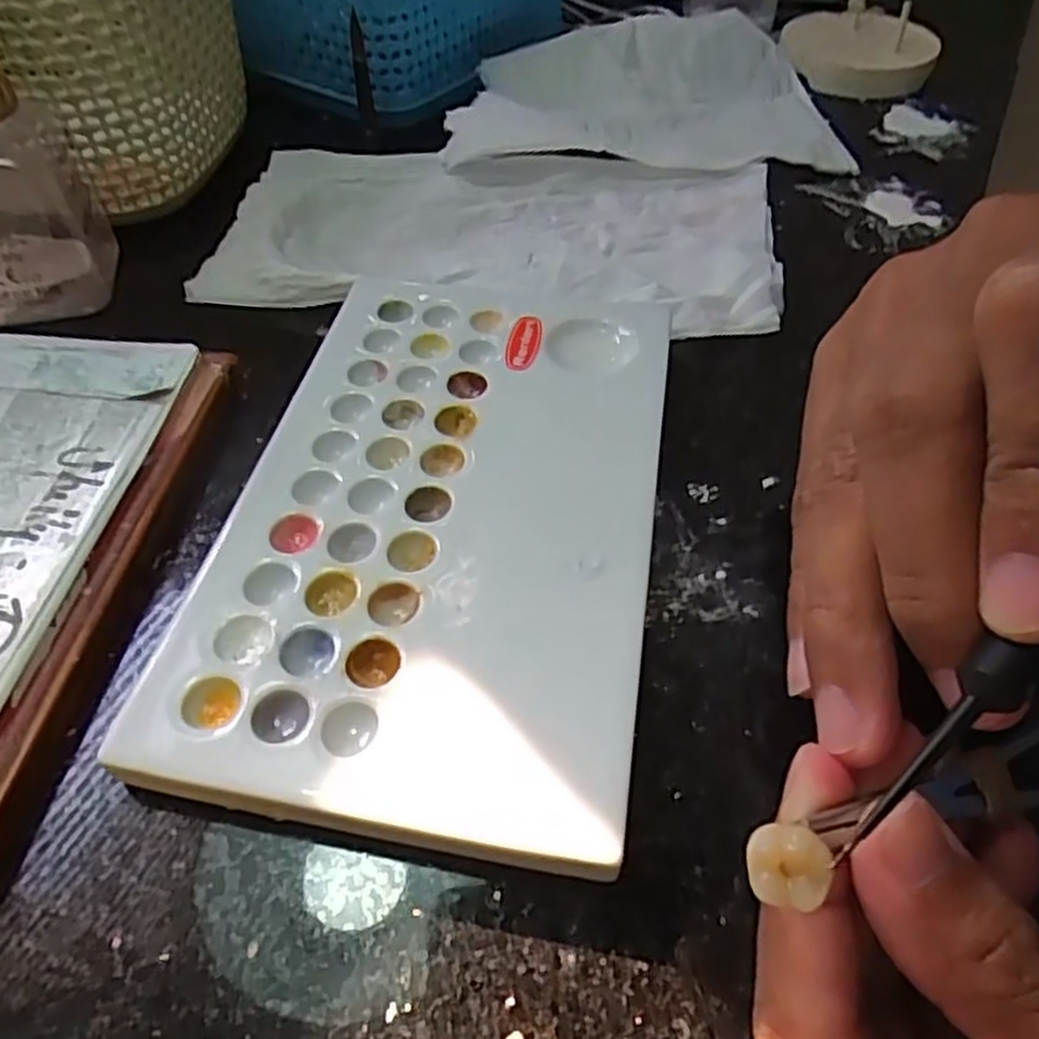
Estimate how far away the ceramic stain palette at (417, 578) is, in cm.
18.2
